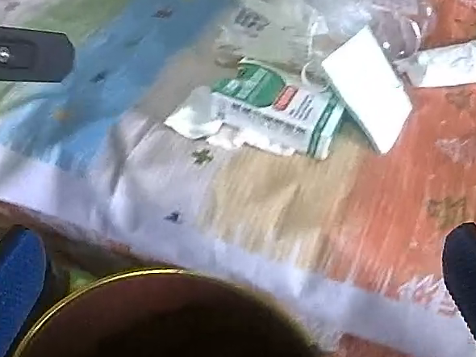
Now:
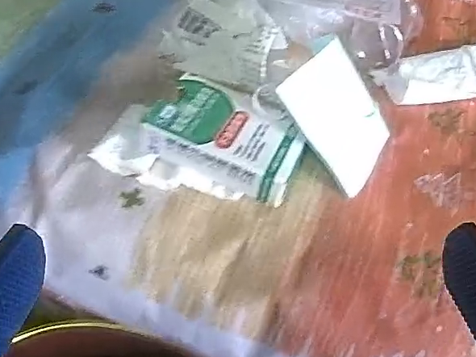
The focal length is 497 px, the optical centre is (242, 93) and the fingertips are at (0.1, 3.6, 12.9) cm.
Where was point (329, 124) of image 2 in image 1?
[364, 92]
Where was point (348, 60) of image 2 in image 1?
[377, 46]
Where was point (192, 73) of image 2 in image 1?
[249, 57]
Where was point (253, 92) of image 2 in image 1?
[301, 69]
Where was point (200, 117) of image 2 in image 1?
[259, 89]
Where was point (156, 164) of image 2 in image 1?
[222, 128]
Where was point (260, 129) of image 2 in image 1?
[308, 98]
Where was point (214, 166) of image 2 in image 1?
[272, 126]
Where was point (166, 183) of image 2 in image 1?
[231, 143]
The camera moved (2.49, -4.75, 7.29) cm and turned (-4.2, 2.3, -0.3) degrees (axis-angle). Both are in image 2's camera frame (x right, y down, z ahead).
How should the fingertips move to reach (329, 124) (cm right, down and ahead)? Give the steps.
Match in image 1: (364, 92)
Lens distortion: small
With the camera's turn undone = (364, 92) rotated by (4.2, -2.3, 0.3) degrees = (343, 56)
Parallax in y = 56 − 124 = -68 px
Pixels from centre = 56 − 93 = -37 px
Depth = (focal length × move down − pixels from centre × move ahead) / parallax = (497 × (-4.75) − (-37) × 7.29) / (-68) = (-2360.75 − (-269.73)) / (-68) = -2091.02 / (-68) = 30.8 cm
Right of the camera = (x − centre x) × depth / focal length = (329 − 242) × 30.8 / 497 = 5.4 cm
Down from the camera = (y − centre y) × depth / focal length = (124 − 93) × 30.8 / 497 = 1.9 cm
Offset = (right, down, depth) − fingertips = (5.4, 1.9, 30.8) − (0.1, 3.6, 12.9) = (5.3, -1.7, 17.9) cm
Is that point where the fingertips would close? no
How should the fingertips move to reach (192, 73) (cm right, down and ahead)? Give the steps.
Match in image 1: (249, 57)
Lens distortion: small
With the camera's turn undone = (249, 57) rotated by (4.2, -2.3, 0.3) degrees = (229, 20)
Parallax in y = 20 − 73 = -53 px
Pixels from centre = 20 − 93 = -73 px
Depth = (focal length × move down − pixels from centre × move ahead) / parallax = (497 × (-4.75) − (-73) × 7.29) / (-53) = (-2360.75 − (-532.17)) / (-53) = -1828.58 / (-53) = 34.5 cm
Right of the camera = (x − centre x) × depth / focal length = (192 − 242) × 34.5 / 497 = -3.5 cm
Down from the camera = (y − centre y) × depth / focal length = (73 − 93) × 34.5 / 497 = -1.4 cm
Offset = (right, down, depth) − fingertips = (-3.5, -1.4, 34.5) − (0.1, 3.6, 12.9) = (-3.6, -5.0, 21.6) cm
Is that point where the fingertips would close? no
